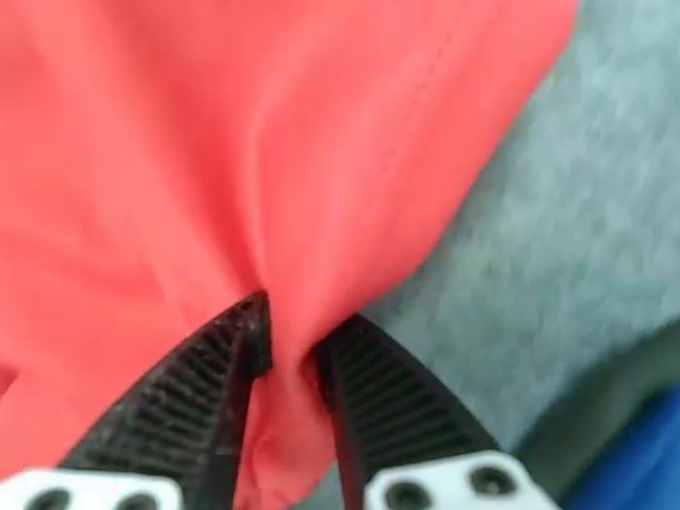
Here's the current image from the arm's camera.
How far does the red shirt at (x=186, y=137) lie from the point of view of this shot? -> Approximately 4.9 inches
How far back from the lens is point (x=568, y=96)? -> Approximately 5.2 inches
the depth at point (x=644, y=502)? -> Approximately 4.1 inches
